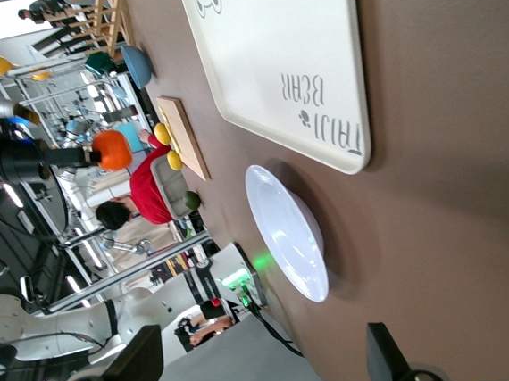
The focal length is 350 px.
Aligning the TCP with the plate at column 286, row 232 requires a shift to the right.
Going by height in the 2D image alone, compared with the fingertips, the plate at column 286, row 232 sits higher.
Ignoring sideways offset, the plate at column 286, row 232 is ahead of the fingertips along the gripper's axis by 0.394 meters.
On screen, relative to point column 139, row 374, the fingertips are higher.
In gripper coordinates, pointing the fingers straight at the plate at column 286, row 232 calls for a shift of 0.012 meters right and 0.035 meters down.
